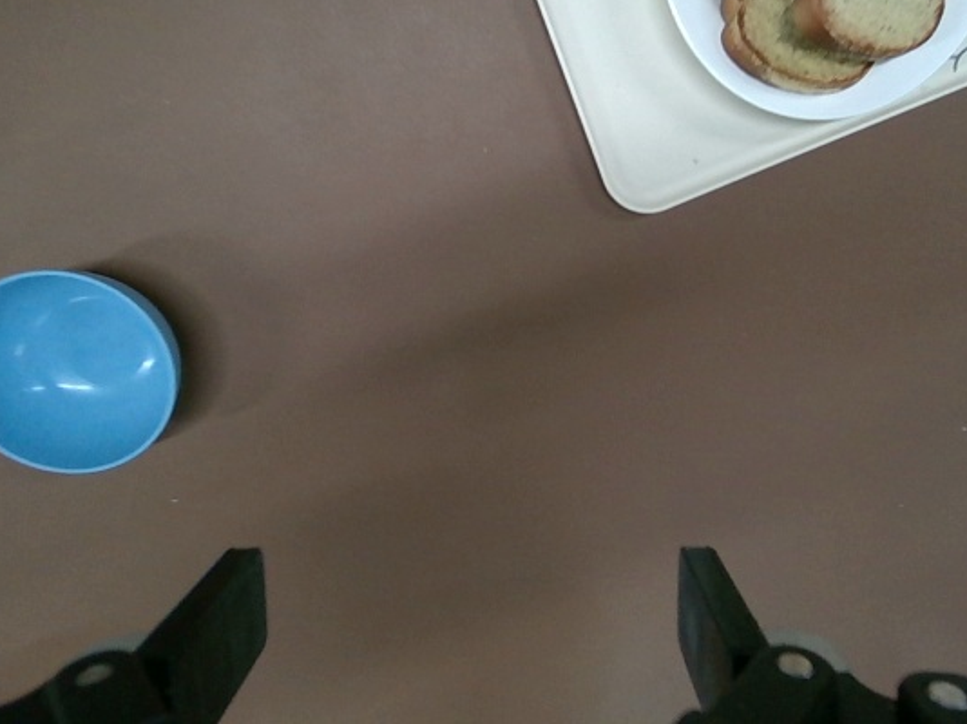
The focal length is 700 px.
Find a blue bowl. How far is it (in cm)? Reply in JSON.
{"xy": [60, 357], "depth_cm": 46.9}
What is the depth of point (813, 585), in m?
0.579
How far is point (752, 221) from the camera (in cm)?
50.2
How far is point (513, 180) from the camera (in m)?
0.480
